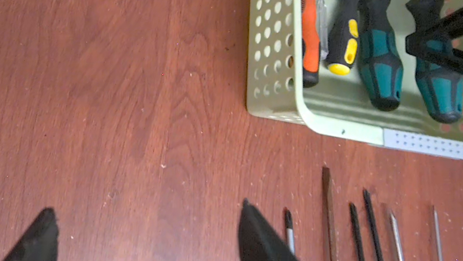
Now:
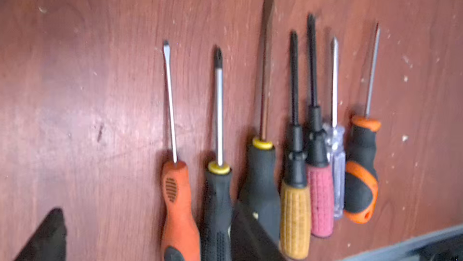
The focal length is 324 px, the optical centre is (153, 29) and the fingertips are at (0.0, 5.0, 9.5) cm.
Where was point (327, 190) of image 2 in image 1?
out of view
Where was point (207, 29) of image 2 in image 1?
[278, 193]
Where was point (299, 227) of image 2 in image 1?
out of view
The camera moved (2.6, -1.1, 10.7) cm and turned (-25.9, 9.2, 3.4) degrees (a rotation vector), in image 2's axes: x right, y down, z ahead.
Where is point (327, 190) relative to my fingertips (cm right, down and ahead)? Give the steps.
Match in image 1: out of view, so can't triangulate
Depth by eye: about 24.6 cm
Right of the camera: about 13.3 cm
Down from the camera: about 11.4 cm
Offset = (right, down, depth) - fingertips = (13.3, 11.4, 24.6) - (0.0, 5.0, 9.5) = (13.3, 6.4, 15.1) cm
Would the fingertips close on that exact spot? no
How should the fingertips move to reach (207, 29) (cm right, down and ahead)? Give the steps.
Match in image 1: (278, 193)
Lens distortion: small
Corrected for the turn = (278, 193) rotated by (25.9, -9.2, -3.4) degrees = (215, 26)
Disparity in x = 215 - 207 = 8 px, too small to triangulate
Depth by eye: about 21.4 cm
Right of the camera = (x - centre x) * depth / focal length = (207 - 153) * 21.4 / 324 = 3.6 cm
Down from the camera = (y - centre y) * depth / focal length = (29 - 29) * 21.4 / 324 = 0.0 cm
Offset = (right, down, depth) - fingertips = (3.6, 0.0, 21.4) - (0.0, 5.0, 9.5) = (3.6, -5.0, 11.9) cm
Would the fingertips close on that exact spot? no
